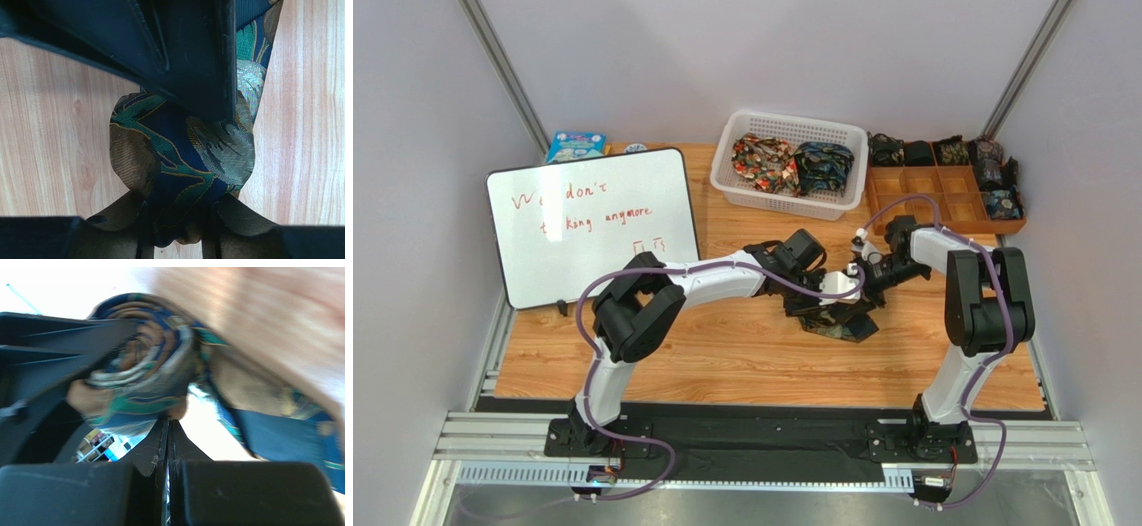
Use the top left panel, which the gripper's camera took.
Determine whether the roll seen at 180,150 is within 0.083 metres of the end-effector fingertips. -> yes
